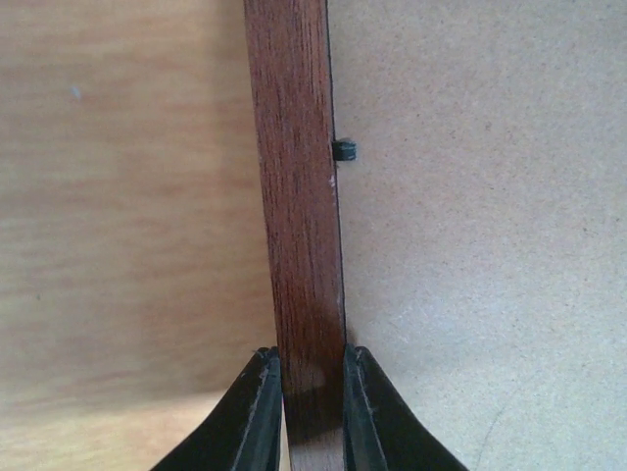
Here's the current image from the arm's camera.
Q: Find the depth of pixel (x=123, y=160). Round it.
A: 9 cm.
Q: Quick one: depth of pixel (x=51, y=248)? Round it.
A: 9 cm.
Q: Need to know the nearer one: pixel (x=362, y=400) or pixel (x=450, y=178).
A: Pixel (x=362, y=400).
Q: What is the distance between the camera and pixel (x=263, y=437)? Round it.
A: 7 cm.
